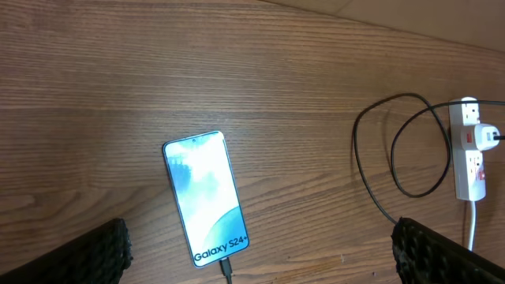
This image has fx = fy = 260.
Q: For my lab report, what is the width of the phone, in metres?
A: Roughly 0.074 m
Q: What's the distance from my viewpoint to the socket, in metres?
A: Roughly 0.502 m
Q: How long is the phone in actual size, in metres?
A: Roughly 0.155 m
